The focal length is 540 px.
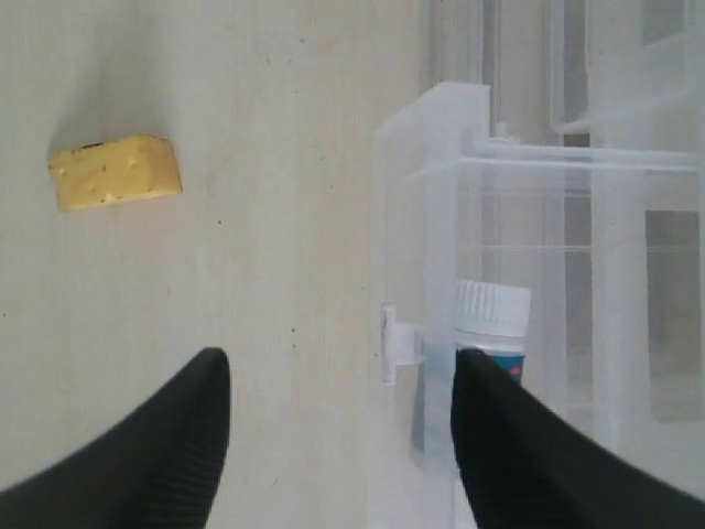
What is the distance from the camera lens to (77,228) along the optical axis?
1.089 ft

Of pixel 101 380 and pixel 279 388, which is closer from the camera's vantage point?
pixel 101 380

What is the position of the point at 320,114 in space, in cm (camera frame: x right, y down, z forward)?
(-2.2, -8.9, 38.2)

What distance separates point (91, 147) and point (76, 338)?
0.114 m

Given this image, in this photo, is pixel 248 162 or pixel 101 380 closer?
pixel 101 380

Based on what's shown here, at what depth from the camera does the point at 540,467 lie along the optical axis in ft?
0.244

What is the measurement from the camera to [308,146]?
0.378 meters

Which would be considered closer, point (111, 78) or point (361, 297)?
point (111, 78)

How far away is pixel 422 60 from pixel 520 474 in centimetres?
36.8

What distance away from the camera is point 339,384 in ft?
1.238

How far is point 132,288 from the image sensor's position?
0.339 meters

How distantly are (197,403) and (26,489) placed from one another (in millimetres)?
29

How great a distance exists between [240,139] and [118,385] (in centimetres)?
17.3

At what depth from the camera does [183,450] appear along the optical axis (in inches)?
3.34

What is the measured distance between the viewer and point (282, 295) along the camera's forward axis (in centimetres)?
36.8

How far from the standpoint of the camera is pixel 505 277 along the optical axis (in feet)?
1.110

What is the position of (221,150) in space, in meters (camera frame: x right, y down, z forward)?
(-0.085, -0.060, 0.360)

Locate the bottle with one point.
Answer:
(492, 324)
